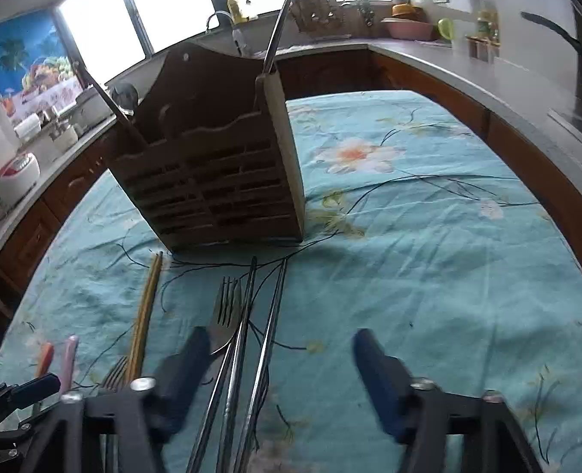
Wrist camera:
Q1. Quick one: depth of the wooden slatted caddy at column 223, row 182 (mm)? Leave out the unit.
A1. 196

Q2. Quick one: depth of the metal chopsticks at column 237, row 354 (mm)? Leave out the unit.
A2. 167

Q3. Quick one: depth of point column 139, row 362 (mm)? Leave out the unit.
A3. 171

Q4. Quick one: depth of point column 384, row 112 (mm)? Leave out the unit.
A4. 403

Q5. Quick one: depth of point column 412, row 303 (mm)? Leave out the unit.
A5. 167

